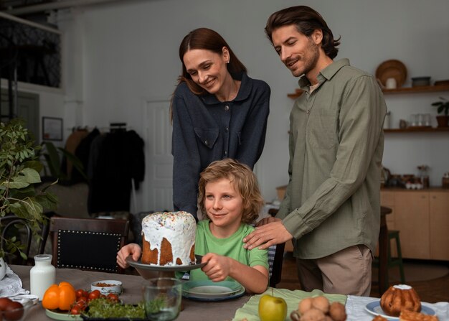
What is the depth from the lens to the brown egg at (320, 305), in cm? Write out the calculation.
Opposite edges: (311, 304), (329, 304)
Physical size parallel to the image plane ≈ 4.0 cm
Size in pixels = 329 − 311 = 18 px
Focal length ≈ 510 px
Depth = focal length × physical size ÷ size in pixels = 510 × 4.0 ÷ 18 = 113.3 cm
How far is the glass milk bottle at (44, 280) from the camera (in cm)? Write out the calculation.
Opposite edges: (40, 254), (40, 300)
Physical size parallel to the image plane ≈ 13.8 cm
Size in pixels = 300 − 254 = 46 px
Depth = focal length × physical size ÷ size in pixels = 510 × 13.8 ÷ 46 = 153.0 cm
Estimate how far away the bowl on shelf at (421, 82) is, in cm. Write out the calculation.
Opposite edges: (411, 81), (430, 80)
Physical size parallel to the image plane ≈ 21.3 cm
Size in pixels = √((430 − 411)² + (81 − 80)²) = 19 px
Depth = focal length × physical size ÷ size in pixels = 510 × 21.3 ÷ 19 = 571.7 cm
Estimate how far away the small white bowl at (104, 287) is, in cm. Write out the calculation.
Opposite edges: (90, 287), (122, 287)
Physical size parallel to the image plane ≈ 9.9 cm
Size in pixels = 122 − 90 = 32 px
Depth = focal length × physical size ÷ size in pixels = 510 × 9.9 ÷ 32 = 157.8 cm
